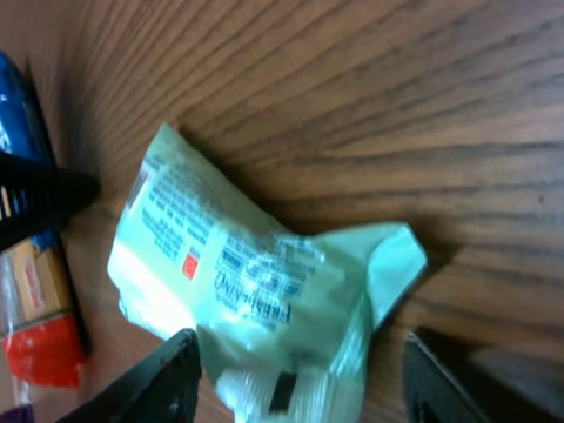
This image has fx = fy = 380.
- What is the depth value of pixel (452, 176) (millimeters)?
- 83 millimeters
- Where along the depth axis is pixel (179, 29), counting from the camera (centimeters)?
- 16.0 centimeters
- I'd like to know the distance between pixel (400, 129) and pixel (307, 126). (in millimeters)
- 31 millimeters
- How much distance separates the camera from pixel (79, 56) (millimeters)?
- 262 millimeters
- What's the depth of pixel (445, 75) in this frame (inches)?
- 3.2 inches
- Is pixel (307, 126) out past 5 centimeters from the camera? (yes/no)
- yes
